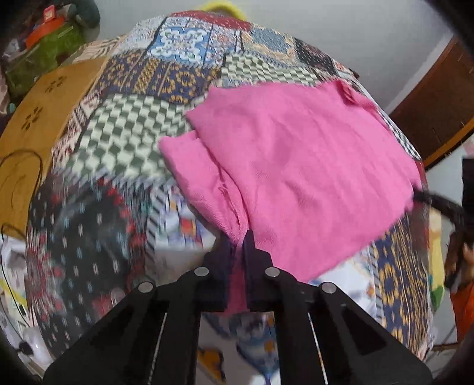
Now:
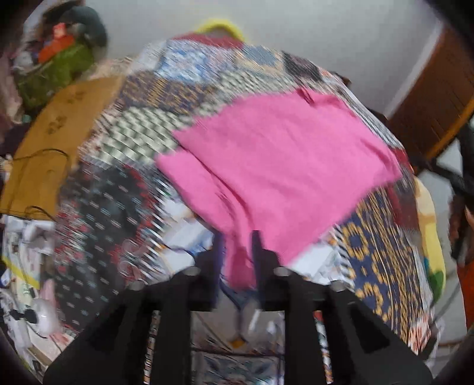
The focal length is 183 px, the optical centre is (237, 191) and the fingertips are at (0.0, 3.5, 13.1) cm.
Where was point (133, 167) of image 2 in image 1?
[111, 183]
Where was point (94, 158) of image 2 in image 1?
[65, 168]
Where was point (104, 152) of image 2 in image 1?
[77, 158]
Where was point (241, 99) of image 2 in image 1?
[251, 84]
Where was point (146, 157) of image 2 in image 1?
[127, 167]
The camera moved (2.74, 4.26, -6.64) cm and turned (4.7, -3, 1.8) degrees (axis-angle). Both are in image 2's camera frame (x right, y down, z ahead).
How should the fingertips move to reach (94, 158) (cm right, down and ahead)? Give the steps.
Match in image 1: (65, 168)
Lens distortion: too large to triangulate
Estimated depth ~ 22.0 cm
Right of the camera ~ -22.6 cm
Down from the camera ~ -5.2 cm
Offset = (right, down, depth) - fingertips = (-22.6, -5.2, 22.0) - (0.0, 3.5, 13.1) = (-22.6, -8.7, 8.9) cm
Between the fingers? no
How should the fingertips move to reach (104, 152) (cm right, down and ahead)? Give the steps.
Match in image 1: (77, 158)
Lens distortion: too large to triangulate
Estimated depth ~ 23.3 cm
Right of the camera ~ -21.6 cm
Down from the camera ~ -6.4 cm
Offset = (right, down, depth) - fingertips = (-21.6, -6.4, 23.3) - (0.0, 3.5, 13.1) = (-21.6, -9.9, 10.2) cm
Between the fingers? no
